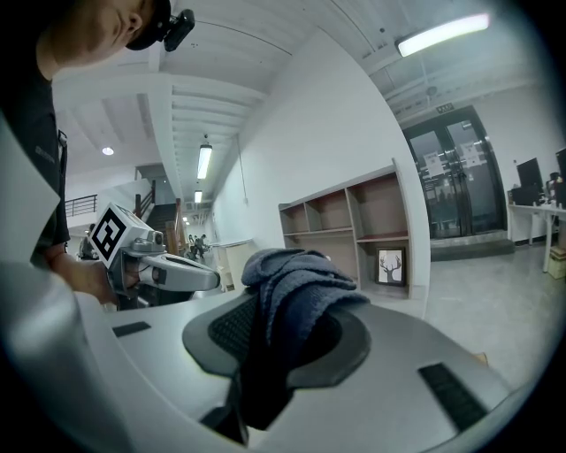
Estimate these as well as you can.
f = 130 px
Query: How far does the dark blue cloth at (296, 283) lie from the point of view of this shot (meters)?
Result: 0.084
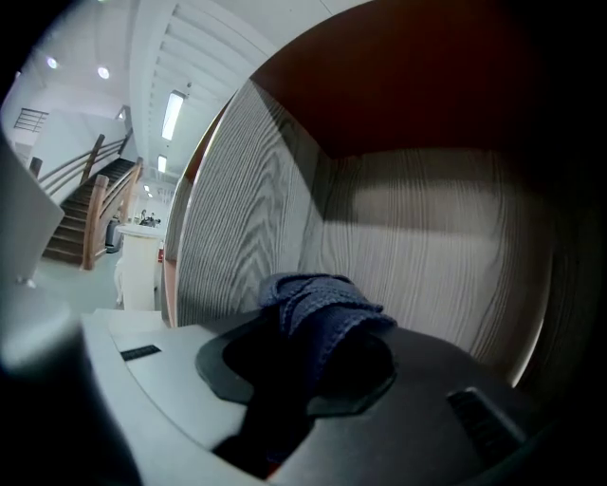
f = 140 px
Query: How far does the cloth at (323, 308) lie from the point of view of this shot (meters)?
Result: 0.081
